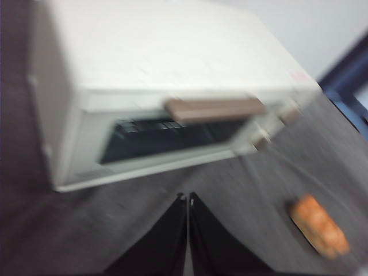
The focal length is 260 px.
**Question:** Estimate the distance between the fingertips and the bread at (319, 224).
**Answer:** About 0.420 meters

